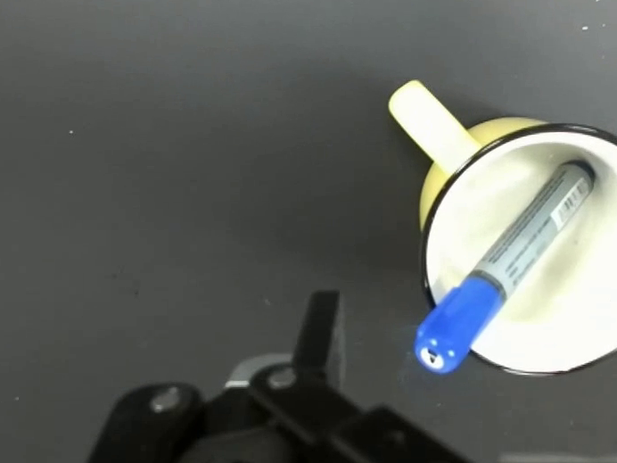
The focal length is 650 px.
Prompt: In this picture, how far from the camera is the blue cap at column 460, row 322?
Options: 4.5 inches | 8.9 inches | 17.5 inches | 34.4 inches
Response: 8.9 inches

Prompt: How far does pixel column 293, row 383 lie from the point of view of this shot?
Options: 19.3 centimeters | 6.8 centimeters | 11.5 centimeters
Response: 11.5 centimeters

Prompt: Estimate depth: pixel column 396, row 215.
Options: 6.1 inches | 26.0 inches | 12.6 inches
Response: 12.6 inches

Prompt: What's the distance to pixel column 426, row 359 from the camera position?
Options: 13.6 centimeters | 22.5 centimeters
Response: 22.5 centimeters

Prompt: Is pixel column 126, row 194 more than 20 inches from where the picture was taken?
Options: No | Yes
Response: No

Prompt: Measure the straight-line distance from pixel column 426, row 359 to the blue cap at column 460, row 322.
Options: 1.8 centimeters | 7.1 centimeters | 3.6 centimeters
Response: 1.8 centimeters

